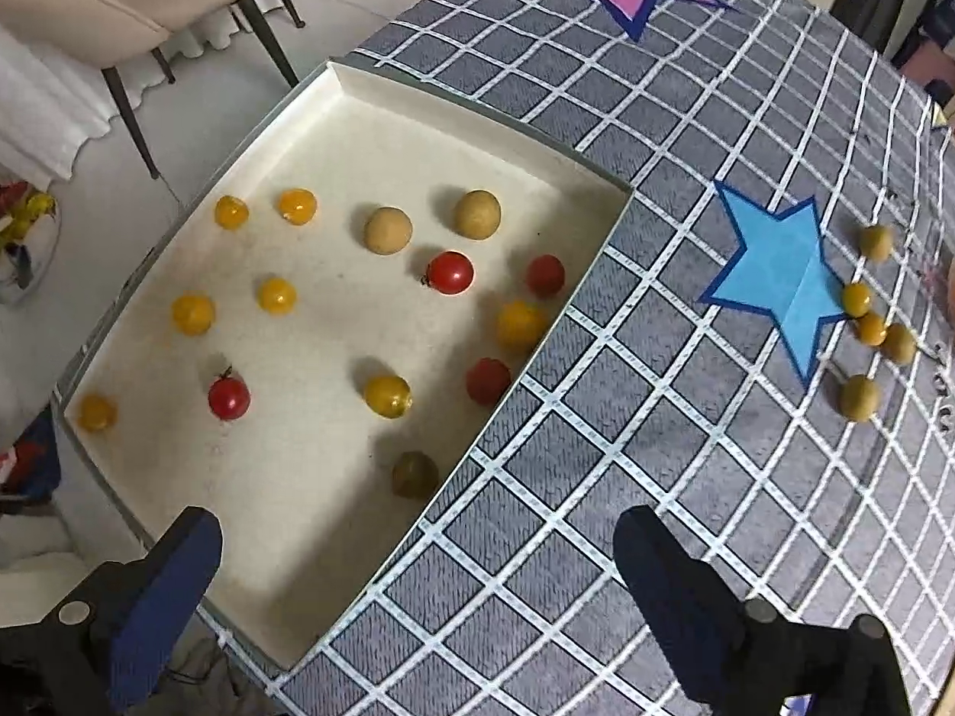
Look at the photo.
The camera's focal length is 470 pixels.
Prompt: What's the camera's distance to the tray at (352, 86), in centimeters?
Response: 27.0cm or so.

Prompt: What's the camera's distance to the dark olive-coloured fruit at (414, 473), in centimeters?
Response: 20.7cm or so.

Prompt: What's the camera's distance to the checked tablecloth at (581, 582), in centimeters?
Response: 20.3cm or so.

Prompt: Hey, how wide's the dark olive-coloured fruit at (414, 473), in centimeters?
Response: Approximately 2.2cm.

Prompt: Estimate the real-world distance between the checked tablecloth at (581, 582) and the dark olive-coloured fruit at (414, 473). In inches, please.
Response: About 3.9in, straight-line.

